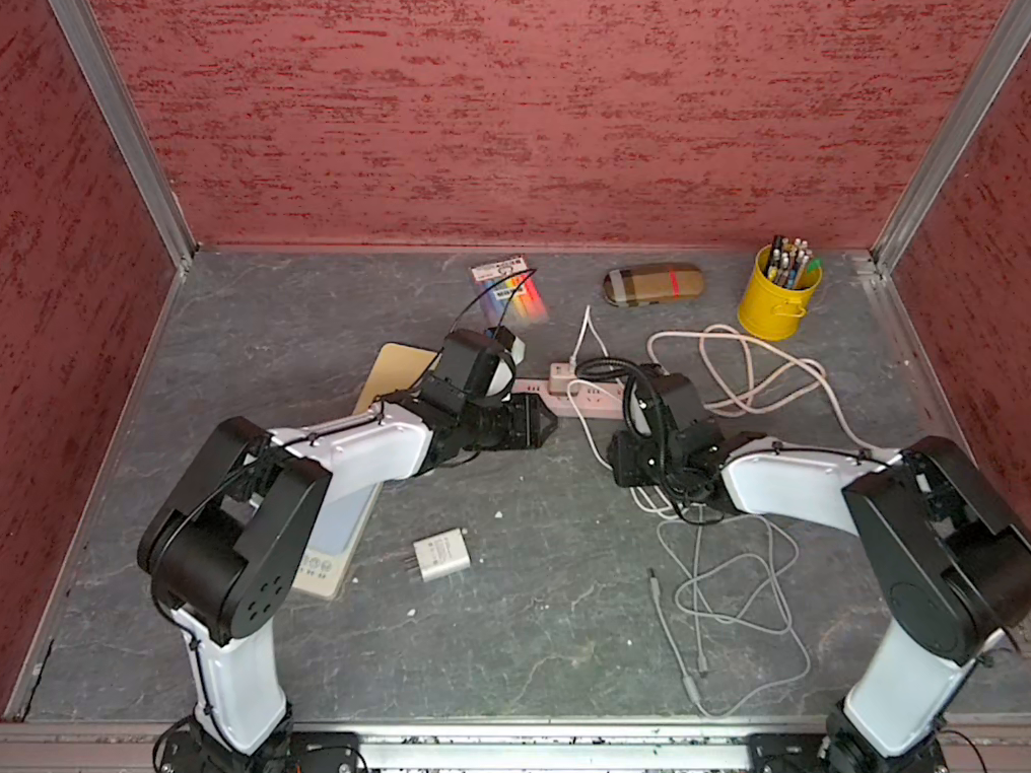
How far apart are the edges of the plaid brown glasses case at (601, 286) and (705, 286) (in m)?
0.167
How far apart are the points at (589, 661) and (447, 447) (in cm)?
31.8
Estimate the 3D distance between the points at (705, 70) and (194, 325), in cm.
84.5
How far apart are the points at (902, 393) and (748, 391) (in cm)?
22.8
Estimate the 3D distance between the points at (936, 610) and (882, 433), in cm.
59.1
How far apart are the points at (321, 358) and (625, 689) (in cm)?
60.7
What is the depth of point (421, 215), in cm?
121.9
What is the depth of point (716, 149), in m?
1.102
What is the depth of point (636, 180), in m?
1.150
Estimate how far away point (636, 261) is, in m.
1.227
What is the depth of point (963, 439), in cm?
107.3
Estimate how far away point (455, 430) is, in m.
0.727
